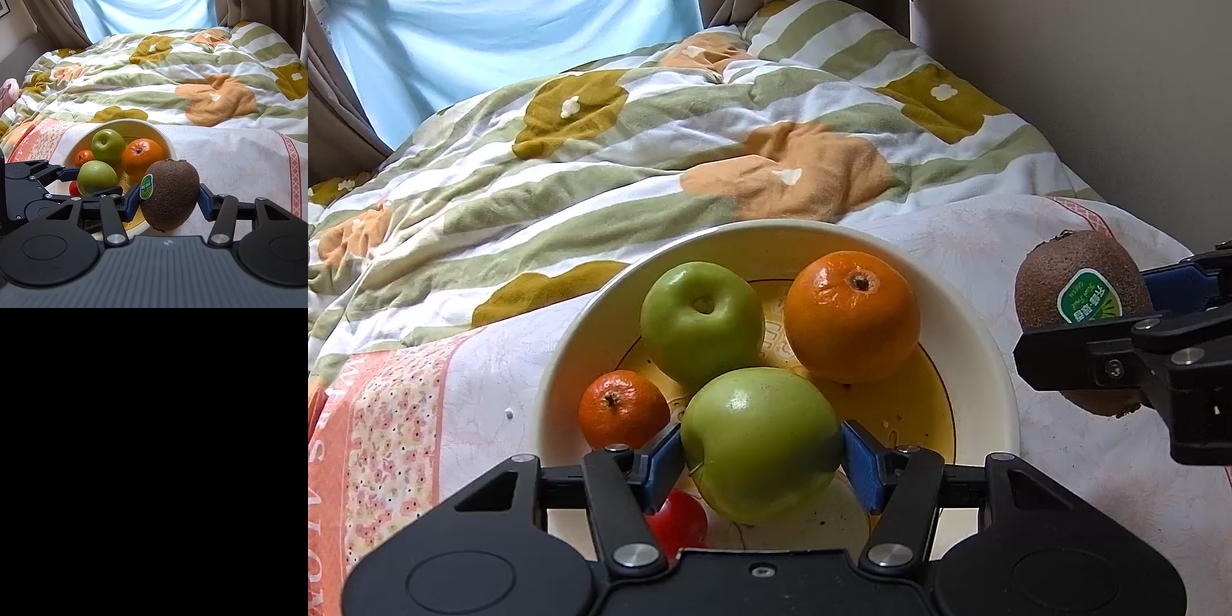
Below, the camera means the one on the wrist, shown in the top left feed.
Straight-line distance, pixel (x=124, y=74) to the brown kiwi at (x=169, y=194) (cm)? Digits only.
76.0
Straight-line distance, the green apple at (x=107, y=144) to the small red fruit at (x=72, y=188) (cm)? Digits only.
8.7
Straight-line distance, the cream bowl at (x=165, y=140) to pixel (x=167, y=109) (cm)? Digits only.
35.3
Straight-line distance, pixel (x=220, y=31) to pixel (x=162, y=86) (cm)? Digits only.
61.1
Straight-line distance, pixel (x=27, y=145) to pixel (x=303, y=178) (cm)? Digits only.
60.4
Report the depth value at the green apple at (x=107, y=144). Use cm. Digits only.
24.6
